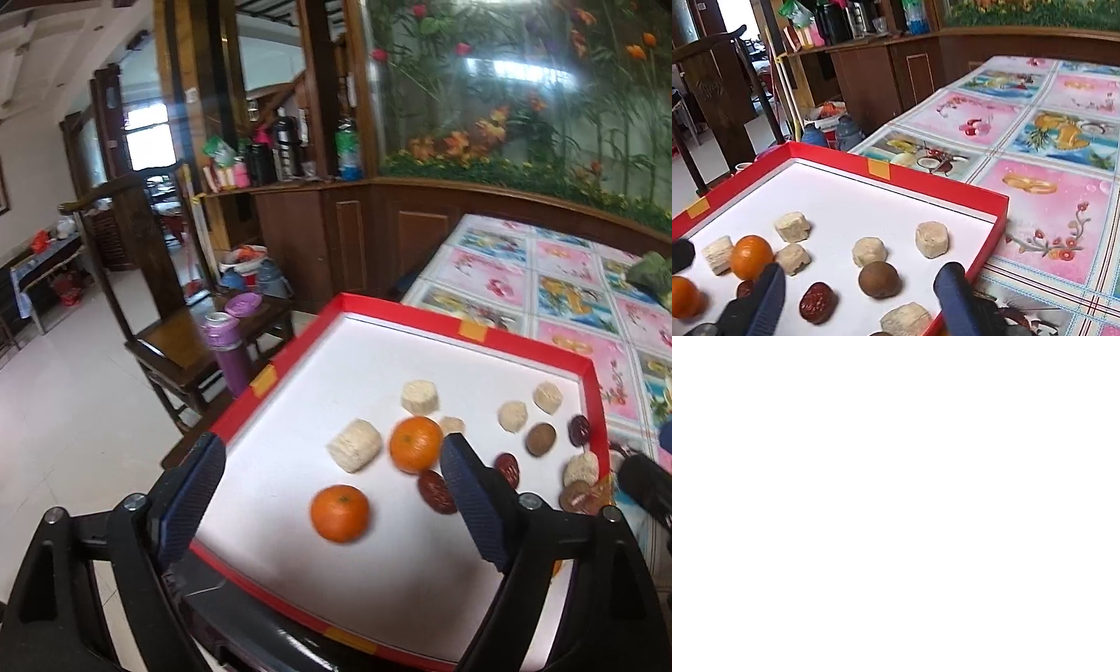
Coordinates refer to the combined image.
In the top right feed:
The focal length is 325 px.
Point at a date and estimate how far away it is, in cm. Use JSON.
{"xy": [817, 302], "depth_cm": 18.5}
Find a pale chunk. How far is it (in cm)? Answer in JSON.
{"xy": [906, 321], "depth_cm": 15.5}
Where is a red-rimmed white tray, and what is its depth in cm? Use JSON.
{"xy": [906, 179], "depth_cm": 26.7}
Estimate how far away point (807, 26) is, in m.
1.67
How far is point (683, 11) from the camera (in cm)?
335.5
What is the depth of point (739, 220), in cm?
29.9
